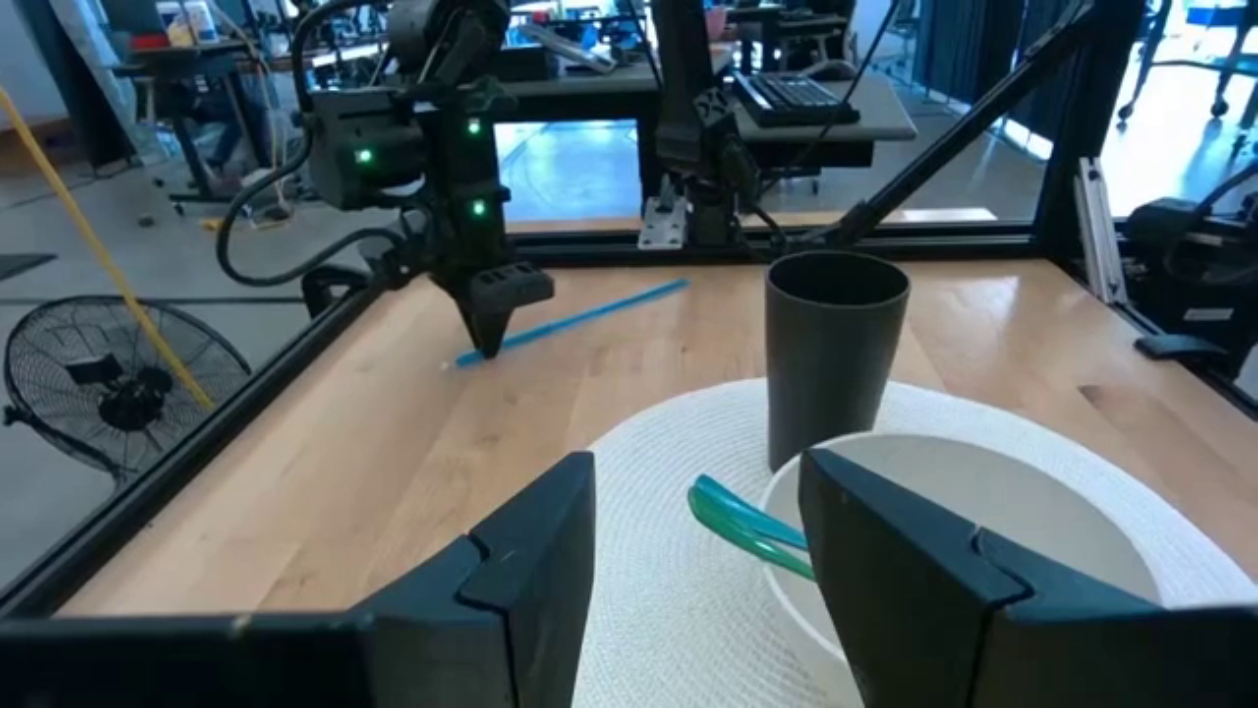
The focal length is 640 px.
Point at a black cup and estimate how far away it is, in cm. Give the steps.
Location: (822, 364)
Endpoints: (767, 361), (891, 361)
Size in pixels = 891 - 767 = 124 px
True size ≈ 6.5 cm
Depth = focal length * true size / size in pixels = 640 * 6.5 / 124 = 33.5 cm
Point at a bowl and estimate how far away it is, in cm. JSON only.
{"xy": [985, 484], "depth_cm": 31.2}
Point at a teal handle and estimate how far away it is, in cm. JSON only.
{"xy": [704, 508], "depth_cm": 24.4}
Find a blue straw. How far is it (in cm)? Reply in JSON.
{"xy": [543, 331], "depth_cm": 59.6}
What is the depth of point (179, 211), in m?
4.088
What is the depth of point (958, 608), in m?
0.063
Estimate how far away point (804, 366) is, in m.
0.340
